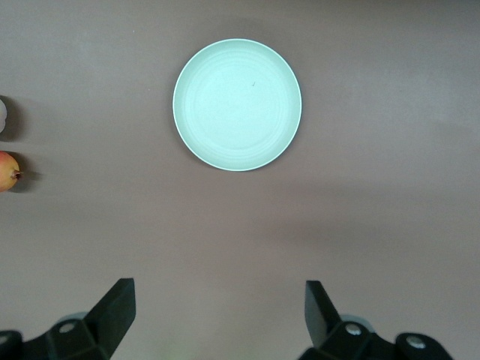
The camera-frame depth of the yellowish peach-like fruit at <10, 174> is 50cm.
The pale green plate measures 22cm across.
